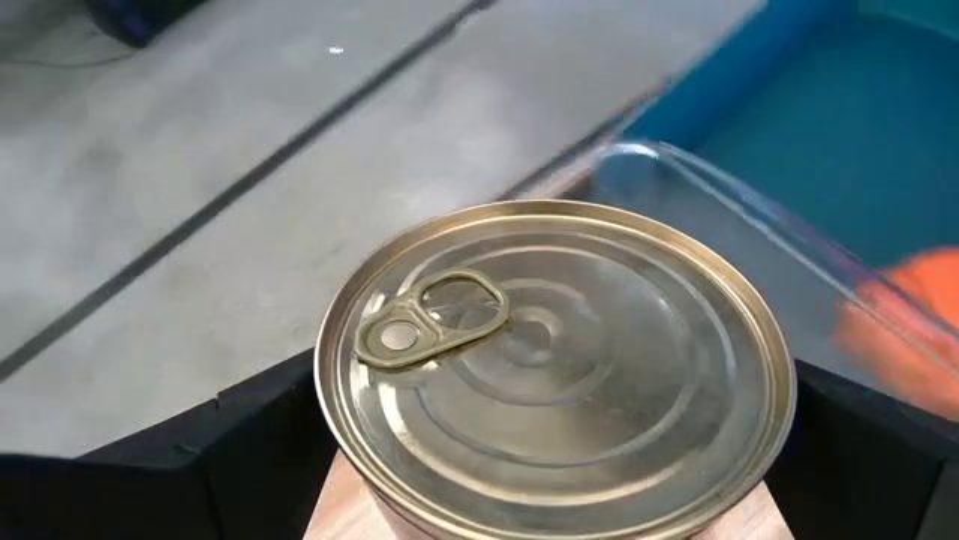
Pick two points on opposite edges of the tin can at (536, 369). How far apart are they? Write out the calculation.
True span ≈ 7.8 cm
Edges: (315, 369), (793, 369)
Span in the image = 793 − 315 = 478 px
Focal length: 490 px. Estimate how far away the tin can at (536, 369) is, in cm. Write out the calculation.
Distance from the camera = focal length × true span ÷ span in the image = 490 × 7.8 ÷ 478 = 8.0 cm
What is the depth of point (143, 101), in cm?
167.8
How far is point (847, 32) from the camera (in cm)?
31.0
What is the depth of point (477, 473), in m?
0.073
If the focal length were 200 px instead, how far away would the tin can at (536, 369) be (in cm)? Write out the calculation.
Distance from the camera = focal length × true span ÷ span in the image = 200 × 7.8 ÷ 478 = 3.3 cm
